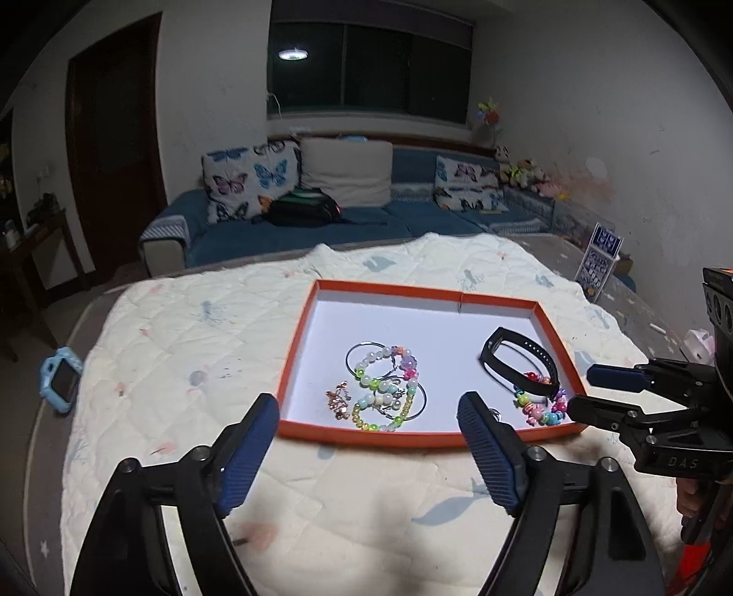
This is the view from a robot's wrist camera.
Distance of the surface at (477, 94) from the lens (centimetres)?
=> 207.7 centimetres
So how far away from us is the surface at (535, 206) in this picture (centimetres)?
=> 173.6 centimetres
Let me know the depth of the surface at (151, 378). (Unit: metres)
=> 0.239 metres
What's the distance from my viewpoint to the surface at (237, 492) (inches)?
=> 2.6 inches
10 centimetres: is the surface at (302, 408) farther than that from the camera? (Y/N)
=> Y
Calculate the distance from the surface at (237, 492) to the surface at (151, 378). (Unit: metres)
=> 0.264 metres
